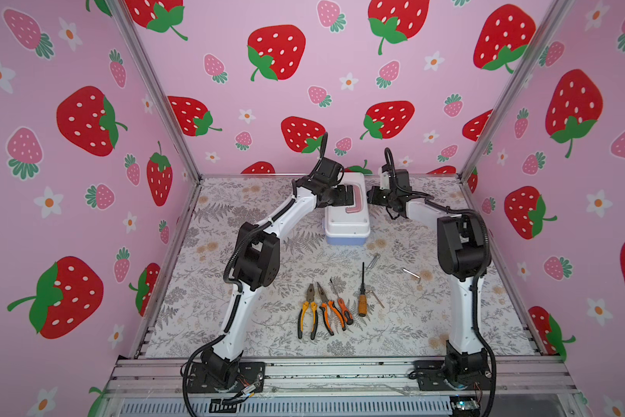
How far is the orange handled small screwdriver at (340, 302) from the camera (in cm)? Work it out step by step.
Actual span ≈ 15.2 cm
Edge pixels: (329, 280), (351, 324)
Span in the image = sqrt((351 - 329)^2 + (324 - 280)^2) = 49 px
Focal length ≈ 280 px
Distance = focal length * actual span / span in the image = 280 * 15.2 / 49 = 86.9 cm
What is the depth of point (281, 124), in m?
1.09
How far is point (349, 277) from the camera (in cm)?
94.5
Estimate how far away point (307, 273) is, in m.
0.95
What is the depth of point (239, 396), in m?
0.72
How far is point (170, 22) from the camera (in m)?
0.81
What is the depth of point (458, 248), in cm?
61.0
